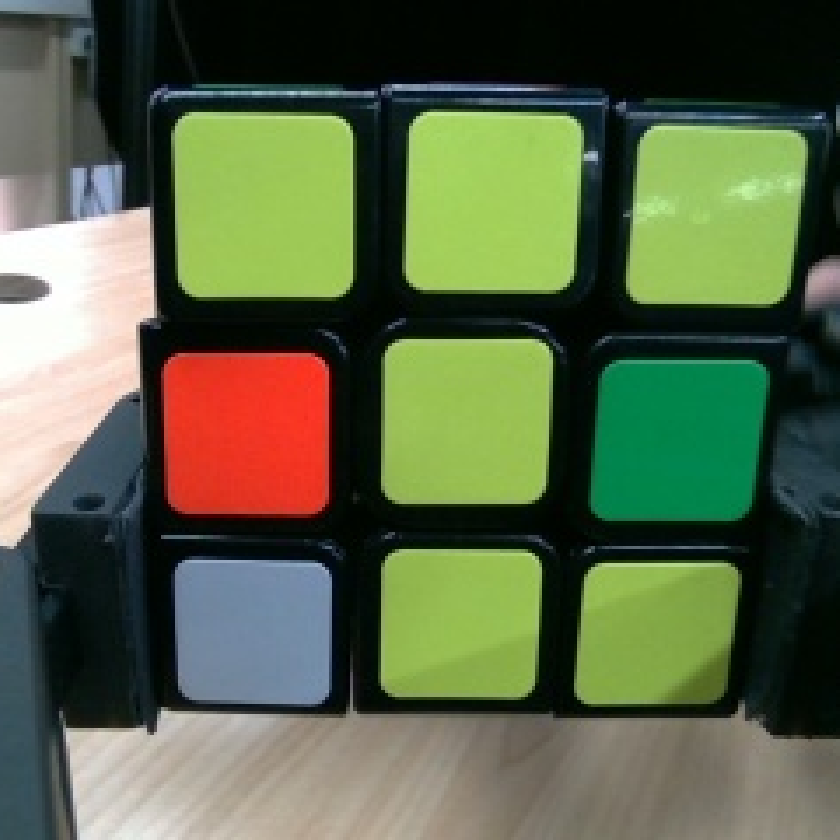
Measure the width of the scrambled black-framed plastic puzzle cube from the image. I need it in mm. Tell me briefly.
Edge to edge, the scrambled black-framed plastic puzzle cube spans 62mm.
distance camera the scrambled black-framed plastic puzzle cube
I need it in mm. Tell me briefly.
The distance between the lens and the scrambled black-framed plastic puzzle cube is 73mm.
